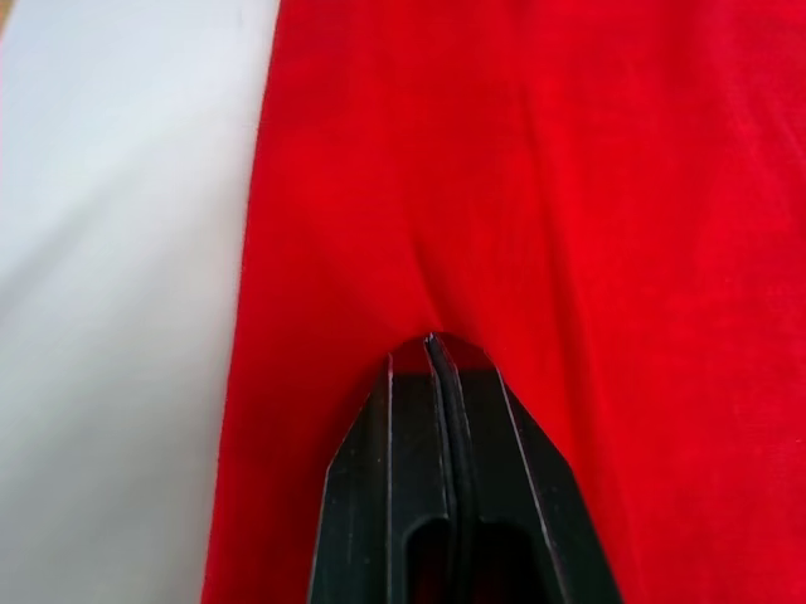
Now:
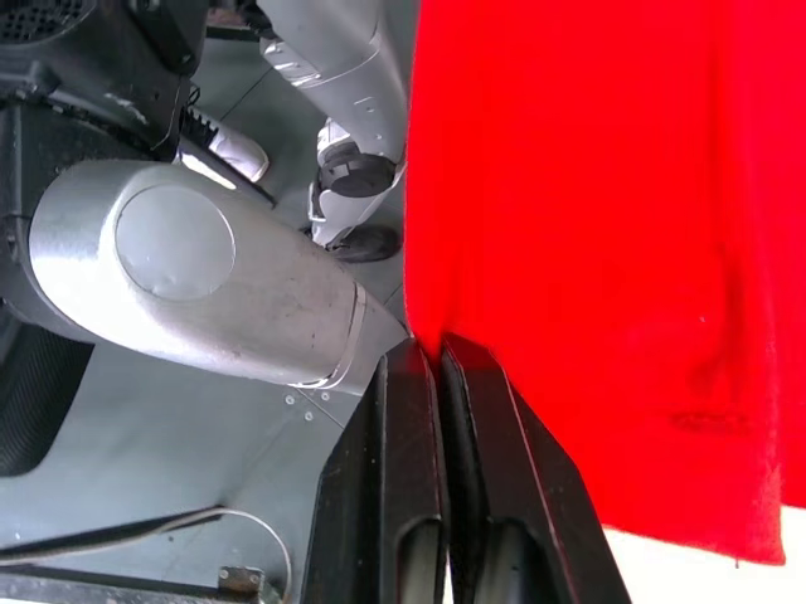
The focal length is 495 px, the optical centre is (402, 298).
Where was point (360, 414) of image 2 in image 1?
on the gripper
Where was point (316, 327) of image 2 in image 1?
out of view
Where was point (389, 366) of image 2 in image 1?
on the gripper
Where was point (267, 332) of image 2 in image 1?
out of view
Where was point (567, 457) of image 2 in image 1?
on the gripper
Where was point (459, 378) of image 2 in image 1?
on the gripper
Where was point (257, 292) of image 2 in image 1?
out of view
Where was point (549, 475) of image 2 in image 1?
on the gripper
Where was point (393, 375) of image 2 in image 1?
on the gripper
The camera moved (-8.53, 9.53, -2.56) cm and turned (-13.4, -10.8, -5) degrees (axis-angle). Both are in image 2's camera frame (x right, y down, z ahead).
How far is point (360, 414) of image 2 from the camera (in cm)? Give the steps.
Match in image 1: it moves with the camera, so can't triangulate
Depth ≈ 7.4 cm
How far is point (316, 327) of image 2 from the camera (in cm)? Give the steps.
Match in image 1: out of view, so can't triangulate
Depth ≈ 30.3 cm
